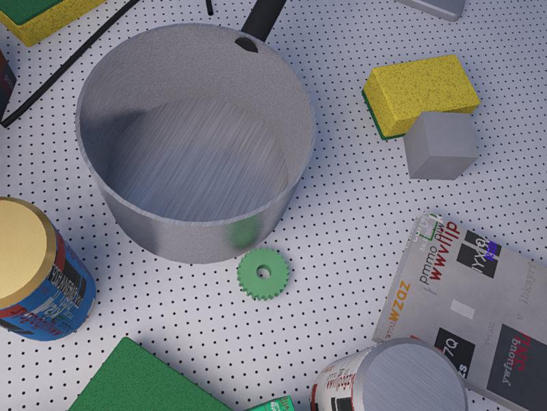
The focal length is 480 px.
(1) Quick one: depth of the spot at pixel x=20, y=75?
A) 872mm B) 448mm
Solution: B
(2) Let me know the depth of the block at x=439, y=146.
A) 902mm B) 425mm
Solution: B
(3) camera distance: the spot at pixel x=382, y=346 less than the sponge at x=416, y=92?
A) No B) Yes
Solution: B
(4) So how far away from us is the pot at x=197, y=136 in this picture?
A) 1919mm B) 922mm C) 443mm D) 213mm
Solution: C
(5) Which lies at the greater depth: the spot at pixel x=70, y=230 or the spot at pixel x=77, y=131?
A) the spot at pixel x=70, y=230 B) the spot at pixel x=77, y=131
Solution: A
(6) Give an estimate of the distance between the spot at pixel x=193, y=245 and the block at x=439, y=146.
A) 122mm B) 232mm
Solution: B
